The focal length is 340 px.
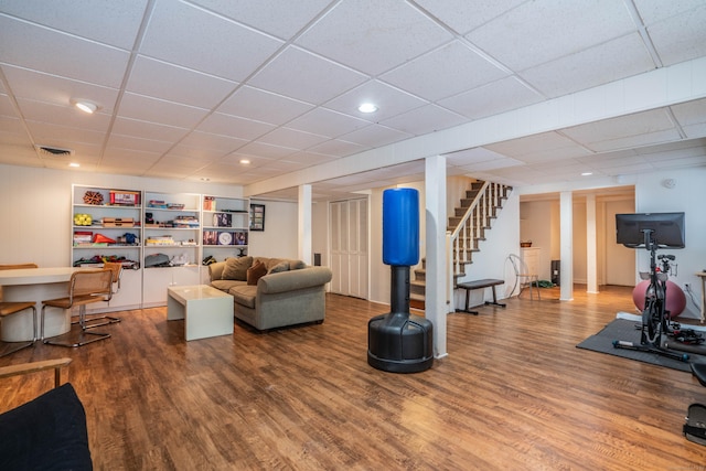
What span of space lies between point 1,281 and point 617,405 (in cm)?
589

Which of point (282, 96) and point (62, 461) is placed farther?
point (282, 96)

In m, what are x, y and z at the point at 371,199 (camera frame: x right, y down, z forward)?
(0.37, -0.75, 7.01)

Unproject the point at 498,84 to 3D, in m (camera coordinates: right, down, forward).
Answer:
(1.06, -1.11, 2.50)

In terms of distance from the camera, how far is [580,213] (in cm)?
955

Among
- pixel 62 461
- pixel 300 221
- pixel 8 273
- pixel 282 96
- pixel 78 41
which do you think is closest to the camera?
pixel 62 461

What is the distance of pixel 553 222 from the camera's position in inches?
382

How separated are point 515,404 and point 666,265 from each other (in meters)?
3.97

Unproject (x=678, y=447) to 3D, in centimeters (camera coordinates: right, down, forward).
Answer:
(197, 128, 206)

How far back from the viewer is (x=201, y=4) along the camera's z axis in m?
1.65

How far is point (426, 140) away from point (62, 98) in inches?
128

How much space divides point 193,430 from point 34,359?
2606 millimetres

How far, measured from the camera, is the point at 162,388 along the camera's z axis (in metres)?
2.87

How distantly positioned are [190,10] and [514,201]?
735 centimetres

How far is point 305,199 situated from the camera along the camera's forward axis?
5.61 m

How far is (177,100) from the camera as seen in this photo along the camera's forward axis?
9.20ft

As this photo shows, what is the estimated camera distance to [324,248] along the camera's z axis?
8.25m

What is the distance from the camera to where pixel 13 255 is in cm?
530

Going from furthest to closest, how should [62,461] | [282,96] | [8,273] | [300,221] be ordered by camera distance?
[300,221]
[8,273]
[282,96]
[62,461]

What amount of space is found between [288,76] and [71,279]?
3606mm

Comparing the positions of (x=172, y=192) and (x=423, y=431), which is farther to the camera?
(x=172, y=192)

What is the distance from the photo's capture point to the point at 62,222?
564 cm

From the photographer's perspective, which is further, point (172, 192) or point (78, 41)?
point (172, 192)
